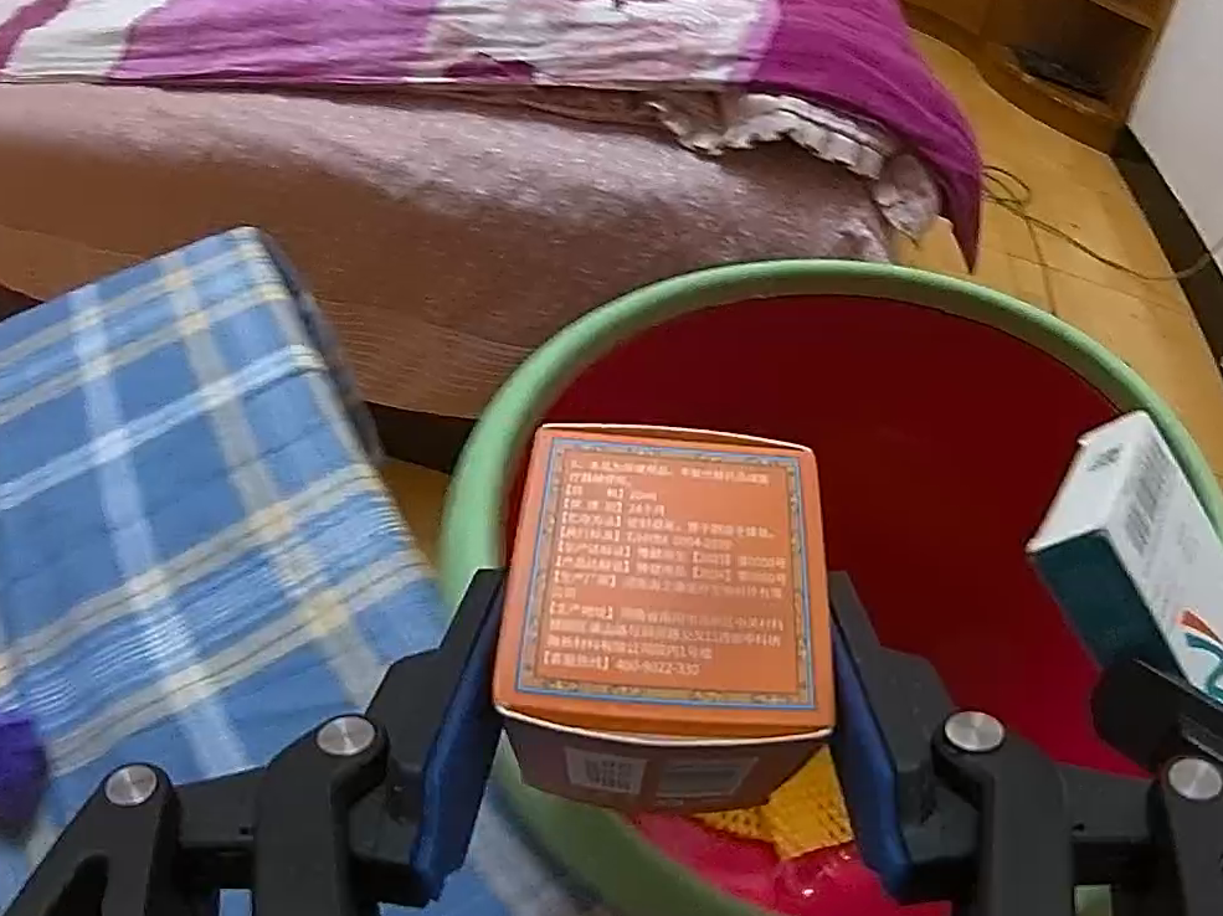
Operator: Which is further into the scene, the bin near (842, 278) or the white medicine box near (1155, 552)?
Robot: the bin
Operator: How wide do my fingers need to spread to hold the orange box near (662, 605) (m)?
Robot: 0.044 m
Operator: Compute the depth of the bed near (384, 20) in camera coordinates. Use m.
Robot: 0.615 m
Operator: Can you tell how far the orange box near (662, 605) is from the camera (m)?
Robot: 0.098 m
